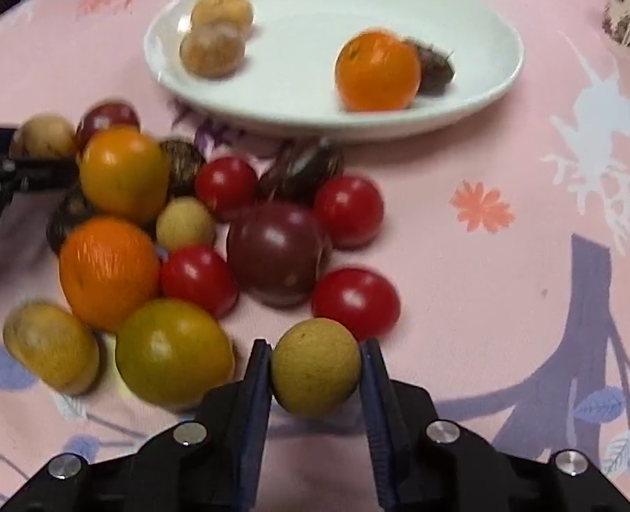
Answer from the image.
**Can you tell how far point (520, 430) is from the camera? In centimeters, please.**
14.0 centimetres

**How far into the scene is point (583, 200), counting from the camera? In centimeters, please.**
20.1 centimetres

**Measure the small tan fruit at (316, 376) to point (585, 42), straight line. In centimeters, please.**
39.1 centimetres

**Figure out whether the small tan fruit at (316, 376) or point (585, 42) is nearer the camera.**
The small tan fruit at (316, 376)

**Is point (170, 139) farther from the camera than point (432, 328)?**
Yes

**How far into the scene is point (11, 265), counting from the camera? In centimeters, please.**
18.6 centimetres

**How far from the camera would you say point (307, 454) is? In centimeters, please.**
14.1 centimetres

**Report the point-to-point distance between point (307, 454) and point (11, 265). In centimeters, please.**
17.6 centimetres

